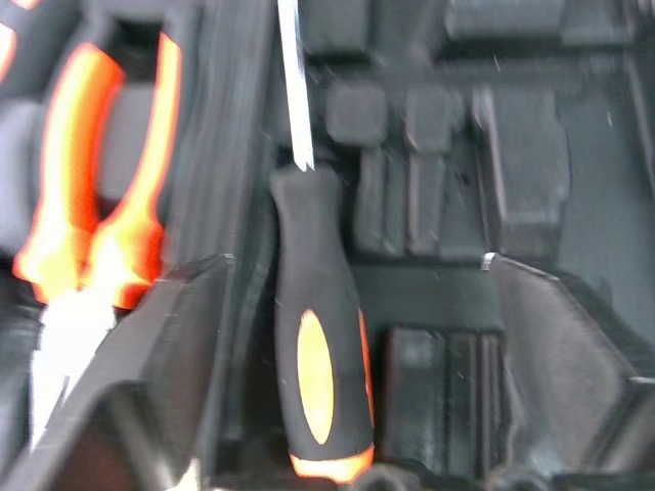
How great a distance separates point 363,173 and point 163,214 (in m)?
0.059

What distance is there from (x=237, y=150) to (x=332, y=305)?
52mm

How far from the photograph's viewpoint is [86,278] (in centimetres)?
11.5

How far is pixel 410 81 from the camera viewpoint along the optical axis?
13.5 cm

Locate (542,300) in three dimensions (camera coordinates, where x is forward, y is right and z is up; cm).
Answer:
(9.9, 5.3, -1.3)

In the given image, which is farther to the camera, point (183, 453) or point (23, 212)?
point (23, 212)

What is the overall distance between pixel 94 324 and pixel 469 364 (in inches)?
4.00

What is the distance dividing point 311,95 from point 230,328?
2.94 inches

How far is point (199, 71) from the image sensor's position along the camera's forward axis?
12.6 cm

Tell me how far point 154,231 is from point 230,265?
28 mm

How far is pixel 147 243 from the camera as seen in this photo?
4.48 inches

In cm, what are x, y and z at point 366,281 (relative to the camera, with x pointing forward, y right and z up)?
(12.0, 1.2, -1.0)

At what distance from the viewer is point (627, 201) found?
0.386ft

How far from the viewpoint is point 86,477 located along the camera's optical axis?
6.6cm

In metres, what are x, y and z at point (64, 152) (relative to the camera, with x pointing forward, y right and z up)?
(0.127, -0.083, 0.030)

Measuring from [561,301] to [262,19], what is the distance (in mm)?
117

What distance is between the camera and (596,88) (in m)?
0.127

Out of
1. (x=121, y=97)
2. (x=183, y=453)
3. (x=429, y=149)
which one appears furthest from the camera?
(x=121, y=97)

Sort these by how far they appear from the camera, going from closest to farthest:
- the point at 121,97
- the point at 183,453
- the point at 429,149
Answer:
the point at 183,453 → the point at 429,149 → the point at 121,97

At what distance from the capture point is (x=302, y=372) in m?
0.100

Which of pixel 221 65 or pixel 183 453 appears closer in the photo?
pixel 183 453

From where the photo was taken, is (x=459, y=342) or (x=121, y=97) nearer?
(x=459, y=342)

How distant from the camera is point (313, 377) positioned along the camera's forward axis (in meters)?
0.099
